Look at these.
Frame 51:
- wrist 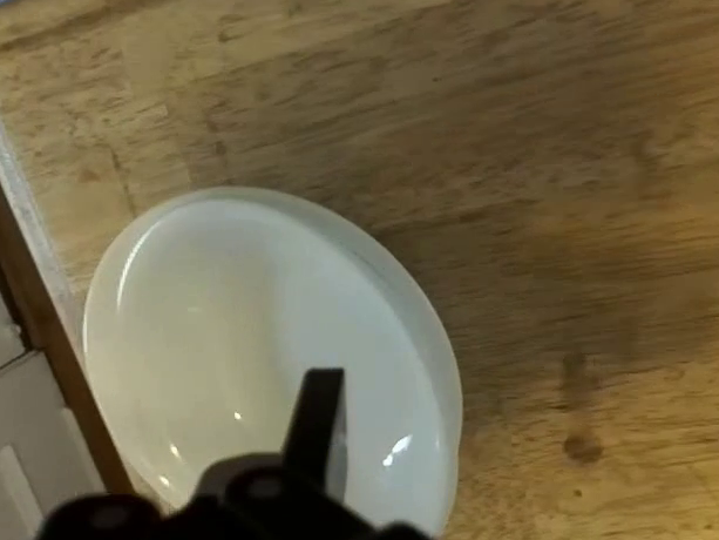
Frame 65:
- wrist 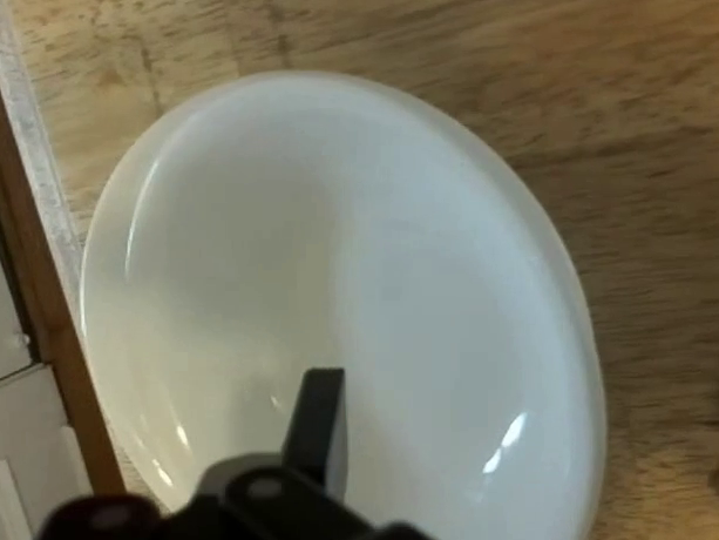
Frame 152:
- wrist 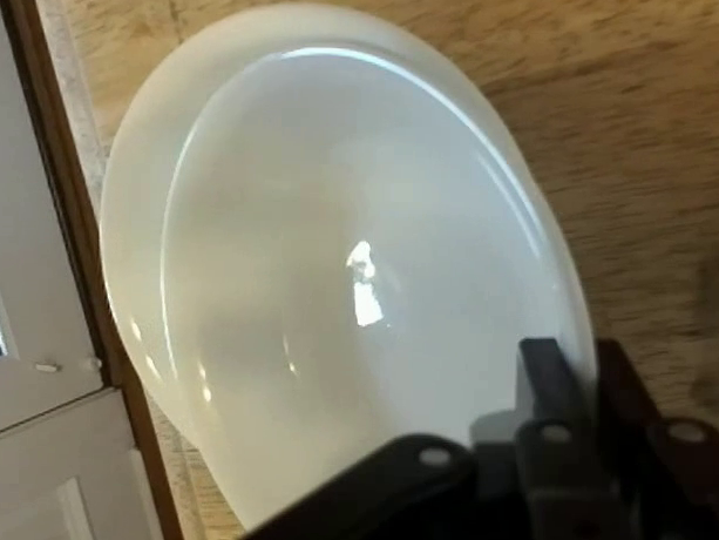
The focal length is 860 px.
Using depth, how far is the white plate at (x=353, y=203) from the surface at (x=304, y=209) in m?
Looks like 0.015 metres.
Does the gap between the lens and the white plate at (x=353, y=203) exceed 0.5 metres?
no
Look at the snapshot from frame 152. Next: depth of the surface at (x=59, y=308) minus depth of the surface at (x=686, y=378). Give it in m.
1.289 metres farther.
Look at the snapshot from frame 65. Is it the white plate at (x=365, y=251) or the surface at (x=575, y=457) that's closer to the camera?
That would be the surface at (x=575, y=457).
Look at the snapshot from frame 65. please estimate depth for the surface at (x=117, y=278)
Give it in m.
About 0.227 metres from the camera.
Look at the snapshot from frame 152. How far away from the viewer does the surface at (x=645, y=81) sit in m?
Roughly 0.214 metres from the viewpoint.
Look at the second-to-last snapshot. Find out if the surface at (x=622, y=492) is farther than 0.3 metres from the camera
no
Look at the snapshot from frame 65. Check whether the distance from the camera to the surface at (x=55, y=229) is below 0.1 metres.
no
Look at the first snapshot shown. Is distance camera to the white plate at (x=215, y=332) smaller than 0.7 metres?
yes
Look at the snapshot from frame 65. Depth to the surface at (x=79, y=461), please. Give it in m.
That's 1.563 metres.
